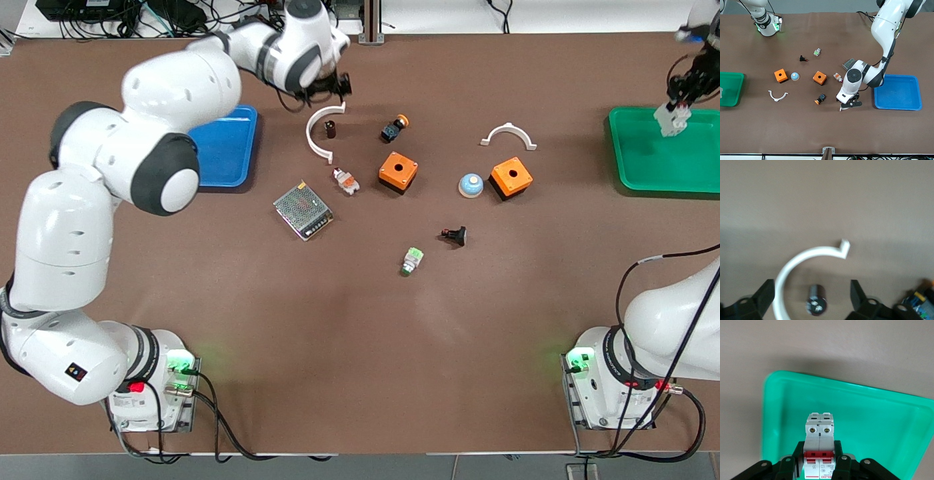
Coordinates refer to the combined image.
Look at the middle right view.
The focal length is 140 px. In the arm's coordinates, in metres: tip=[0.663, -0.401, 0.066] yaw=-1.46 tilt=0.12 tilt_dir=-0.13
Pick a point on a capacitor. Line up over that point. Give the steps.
Capacitor: at (816, 305)
Spot straight below the gripper: (813, 274)
Offset right in the image ≈ 0.004 m
Offset up in the image ≈ -0.030 m
Image right, in the arm's axes = (cos(yaw), sin(yaw)) = (cos(-1.46), sin(-1.46)) = (0.111, -0.994)
Image up, in the arm's axes = (-sin(yaw), cos(yaw)) = (0.994, 0.111)
Move = offset right · image right + offset up · image up = 0.004 · (0.111, -0.994) + (-0.030) · (0.994, 0.111) = (-0.029, -0.007) m
Target = tip + move = (0.663, -0.401) + (-0.029, -0.007) = (0.634, -0.408) m
Length of the move = √((-0.029)² + (-0.007)²) = 0.030 m
Lined up to begin with (within 0.02 m)? 0.030 ≥ 0.02, so no
